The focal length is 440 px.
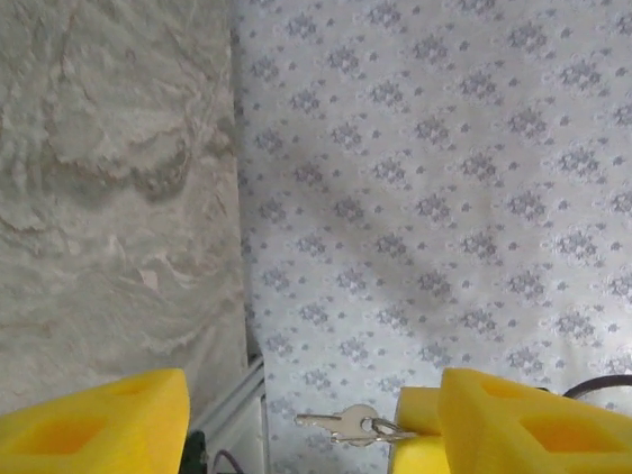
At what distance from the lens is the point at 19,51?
31.9 centimetres

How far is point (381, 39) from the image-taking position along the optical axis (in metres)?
0.66

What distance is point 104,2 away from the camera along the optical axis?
1.308ft

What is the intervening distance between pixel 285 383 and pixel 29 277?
522 millimetres

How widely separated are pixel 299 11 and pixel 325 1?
0.04m

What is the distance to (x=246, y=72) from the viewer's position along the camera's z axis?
0.71 meters

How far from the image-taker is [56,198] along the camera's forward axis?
353mm

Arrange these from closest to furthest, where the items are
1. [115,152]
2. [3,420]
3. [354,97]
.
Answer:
[3,420]
[115,152]
[354,97]

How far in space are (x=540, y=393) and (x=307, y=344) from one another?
69.2 centimetres

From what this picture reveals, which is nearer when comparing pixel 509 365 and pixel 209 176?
pixel 209 176

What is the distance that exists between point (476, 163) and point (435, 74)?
145 mm

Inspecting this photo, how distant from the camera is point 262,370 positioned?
0.78 meters

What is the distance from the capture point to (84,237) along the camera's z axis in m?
0.38

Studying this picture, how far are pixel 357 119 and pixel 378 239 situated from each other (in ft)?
0.62

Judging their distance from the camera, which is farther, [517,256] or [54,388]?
[517,256]

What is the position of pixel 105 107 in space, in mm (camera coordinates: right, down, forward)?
(-200, -123, 405)

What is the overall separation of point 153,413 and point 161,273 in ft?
1.45

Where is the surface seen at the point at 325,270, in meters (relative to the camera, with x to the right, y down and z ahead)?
(0.015, 0.054, 0.723)

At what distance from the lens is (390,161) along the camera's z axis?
67.9 cm

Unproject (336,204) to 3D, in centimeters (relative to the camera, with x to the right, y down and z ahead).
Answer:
(3.3, -5.1, 70.5)

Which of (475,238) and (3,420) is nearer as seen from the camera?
(3,420)

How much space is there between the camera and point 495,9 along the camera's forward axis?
62.1 cm

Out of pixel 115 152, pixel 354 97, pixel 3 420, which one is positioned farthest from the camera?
pixel 354 97
